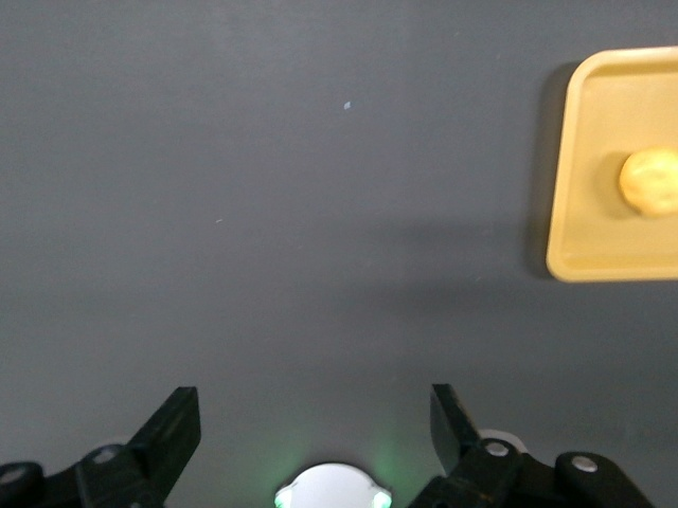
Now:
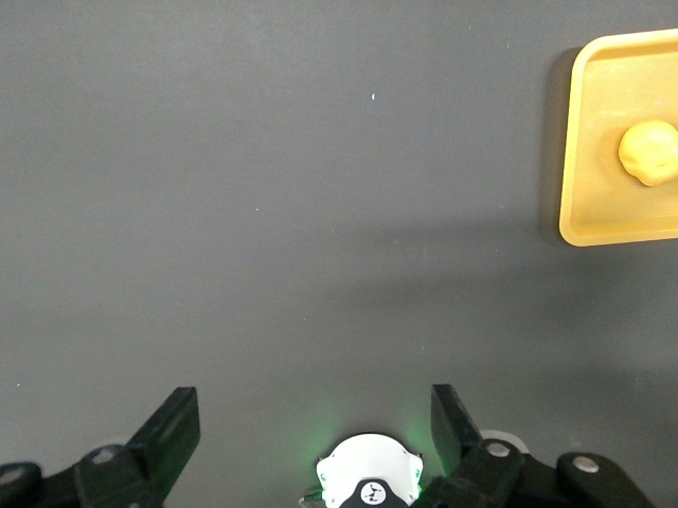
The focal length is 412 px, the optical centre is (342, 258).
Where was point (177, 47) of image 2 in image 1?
[134, 41]
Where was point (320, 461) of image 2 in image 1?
[280, 491]
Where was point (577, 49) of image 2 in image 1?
[576, 63]
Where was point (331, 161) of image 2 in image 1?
[299, 173]
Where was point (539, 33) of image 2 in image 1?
[534, 43]
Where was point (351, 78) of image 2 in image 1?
[323, 84]
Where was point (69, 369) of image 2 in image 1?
[18, 377]
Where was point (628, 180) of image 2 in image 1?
[628, 211]
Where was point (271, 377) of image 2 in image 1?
[231, 398]
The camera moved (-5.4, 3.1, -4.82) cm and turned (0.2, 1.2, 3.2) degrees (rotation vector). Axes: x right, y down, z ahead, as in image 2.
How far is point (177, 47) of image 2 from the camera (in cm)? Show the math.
Match in image 1: (134, 41)
Lens distortion: small
Corrected for the turn = (134, 41) rotated by (-0.2, -1.2, -3.2) degrees = (112, 53)
Shift in x = 112 - 177 = -65 px
Pixels from centre = 112 - 342 = -230 px
Depth = (focal length × move right - pixels from centre × move ahead) / shift = (412 × (-5.4) - (-230) × (-4.82)) / (-65) = (-2224.8 - 1108.6) / (-65) = -3333.4 / (-65) = 51.3 cm
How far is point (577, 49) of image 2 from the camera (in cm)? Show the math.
Match in image 1: (576, 63)
Lens distortion: small
Corrected for the turn = (576, 63) rotated by (-0.2, -1.2, -3.2) degrees = (553, 55)
Shift in x = 553 - 577 = -24 px
Pixels from centre = 553 - 342 = 211 px
Depth = (focal length × move right - pixels from centre × move ahead) / shift = (412 × (-5.4) - 211 × (-4.82)) / (-24) = (-2224.8 - (-1017.02)) / (-24) = -1207.78 / (-24) = 50.3 cm
